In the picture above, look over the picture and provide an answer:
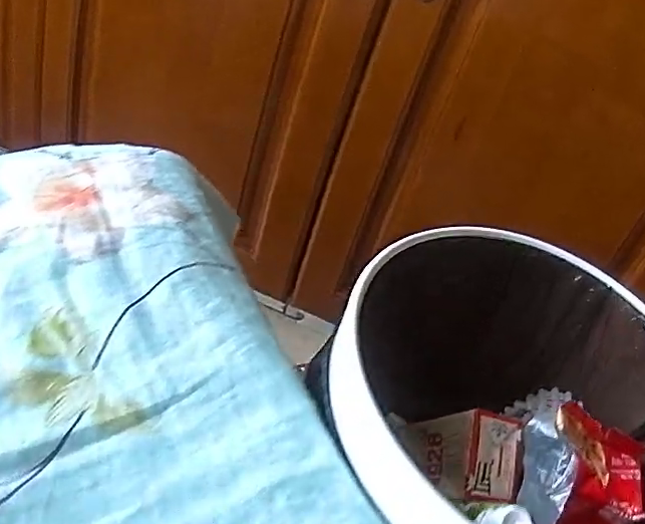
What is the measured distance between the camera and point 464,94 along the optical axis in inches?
26.21

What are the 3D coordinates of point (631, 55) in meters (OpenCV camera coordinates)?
(0.315, -0.229, 0.570)

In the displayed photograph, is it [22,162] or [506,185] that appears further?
[506,185]

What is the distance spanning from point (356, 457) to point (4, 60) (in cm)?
87.9

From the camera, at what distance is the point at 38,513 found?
177 millimetres

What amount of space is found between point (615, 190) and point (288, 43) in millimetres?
413

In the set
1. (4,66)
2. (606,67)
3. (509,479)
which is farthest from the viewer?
(4,66)

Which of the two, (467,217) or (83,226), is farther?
(467,217)

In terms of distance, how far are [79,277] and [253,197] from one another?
0.595 metres

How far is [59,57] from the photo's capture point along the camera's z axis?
0.802m

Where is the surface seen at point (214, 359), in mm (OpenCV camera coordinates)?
(-43, 38, 243)

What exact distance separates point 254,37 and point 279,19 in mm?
41

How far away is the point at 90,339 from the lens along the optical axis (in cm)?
23.7

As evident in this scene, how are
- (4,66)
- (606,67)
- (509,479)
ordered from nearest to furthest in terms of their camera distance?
1. (509,479)
2. (606,67)
3. (4,66)

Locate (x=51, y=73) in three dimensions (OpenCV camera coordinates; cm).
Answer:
(-39.2, -28.7, 82.1)

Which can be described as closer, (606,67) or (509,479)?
(509,479)

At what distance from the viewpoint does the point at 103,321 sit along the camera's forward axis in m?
0.245

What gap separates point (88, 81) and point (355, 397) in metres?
0.756

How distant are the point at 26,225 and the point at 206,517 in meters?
0.170

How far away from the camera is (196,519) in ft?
0.626

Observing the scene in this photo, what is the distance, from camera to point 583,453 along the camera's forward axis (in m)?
0.301

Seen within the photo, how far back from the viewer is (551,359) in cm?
34.6

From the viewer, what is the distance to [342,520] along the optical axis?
20.3cm
